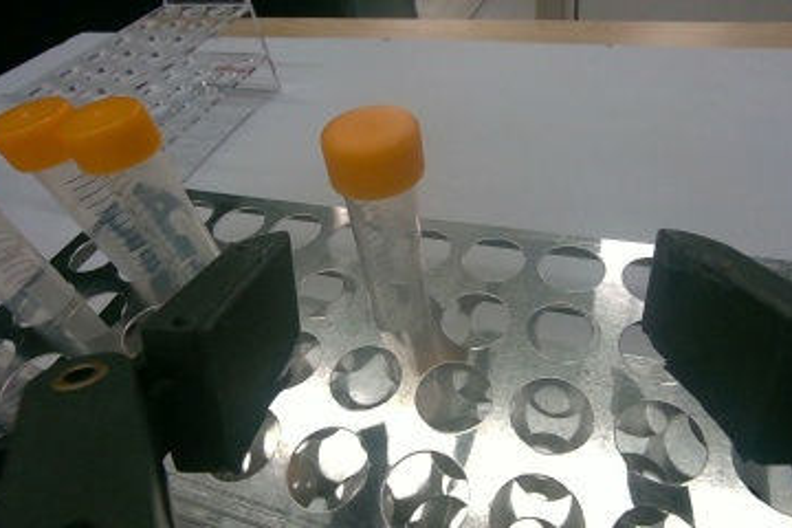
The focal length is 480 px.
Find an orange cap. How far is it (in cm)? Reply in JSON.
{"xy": [370, 137], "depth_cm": 9.9}
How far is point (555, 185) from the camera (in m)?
0.280
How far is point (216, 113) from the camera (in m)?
0.373
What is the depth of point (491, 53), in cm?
40.6
